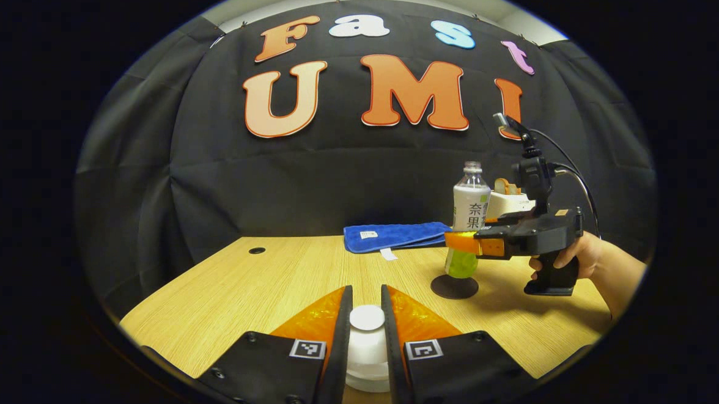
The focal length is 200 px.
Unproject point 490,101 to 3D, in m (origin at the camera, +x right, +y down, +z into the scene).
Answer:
(0.480, -0.430, 0.514)

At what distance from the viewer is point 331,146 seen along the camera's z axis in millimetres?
604

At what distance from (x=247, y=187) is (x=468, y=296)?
73.9 centimetres

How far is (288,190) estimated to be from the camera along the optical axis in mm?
648

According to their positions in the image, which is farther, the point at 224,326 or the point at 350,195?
the point at 350,195

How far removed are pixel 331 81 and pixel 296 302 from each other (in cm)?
70.8

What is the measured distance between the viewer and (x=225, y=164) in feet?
1.903

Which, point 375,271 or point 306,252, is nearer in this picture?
point 375,271

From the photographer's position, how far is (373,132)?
585 mm

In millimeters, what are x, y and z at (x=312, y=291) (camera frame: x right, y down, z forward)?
(-95, 203, 349)

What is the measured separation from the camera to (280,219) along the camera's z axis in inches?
26.81

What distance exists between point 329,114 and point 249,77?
38.5 centimetres

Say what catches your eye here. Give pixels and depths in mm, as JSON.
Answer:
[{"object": "bottle", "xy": [469, 211], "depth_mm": 254}, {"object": "coaster", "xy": [454, 286], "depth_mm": 313}, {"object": "folded blue towel", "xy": [395, 236], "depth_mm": 582}, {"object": "white teacup lid", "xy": [367, 318], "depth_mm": 100}, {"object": "wooden table", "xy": [266, 288], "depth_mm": 346}]

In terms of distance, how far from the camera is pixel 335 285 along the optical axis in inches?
14.65

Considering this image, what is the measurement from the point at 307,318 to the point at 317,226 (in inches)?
24.08

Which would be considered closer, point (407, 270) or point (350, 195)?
point (407, 270)

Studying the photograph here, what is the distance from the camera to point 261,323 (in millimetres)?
228

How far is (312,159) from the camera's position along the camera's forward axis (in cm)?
61.8
